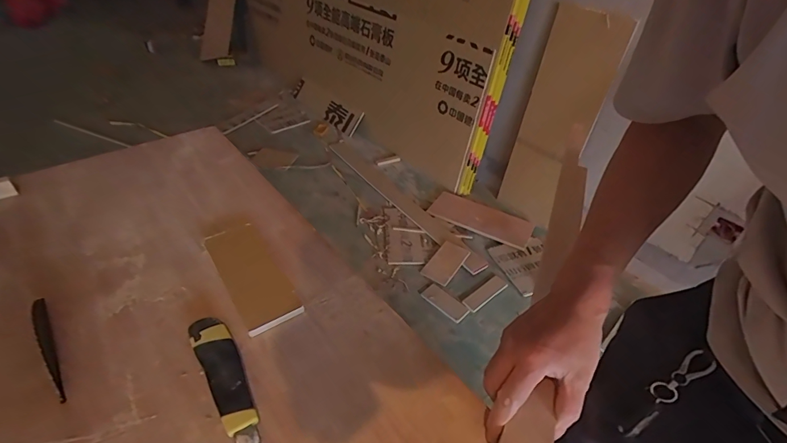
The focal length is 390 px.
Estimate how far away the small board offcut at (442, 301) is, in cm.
145.1
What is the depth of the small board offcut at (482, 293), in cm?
149.7
